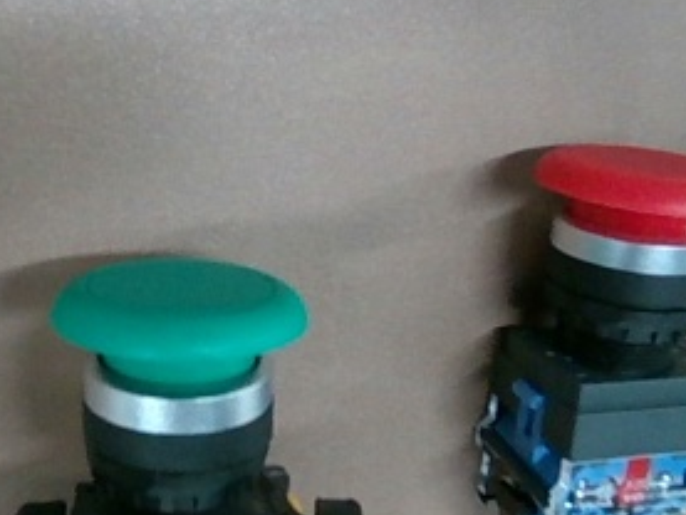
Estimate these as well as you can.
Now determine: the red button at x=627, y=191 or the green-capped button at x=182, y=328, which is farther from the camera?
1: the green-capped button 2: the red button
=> 2
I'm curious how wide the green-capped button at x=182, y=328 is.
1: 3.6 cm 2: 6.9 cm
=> 1
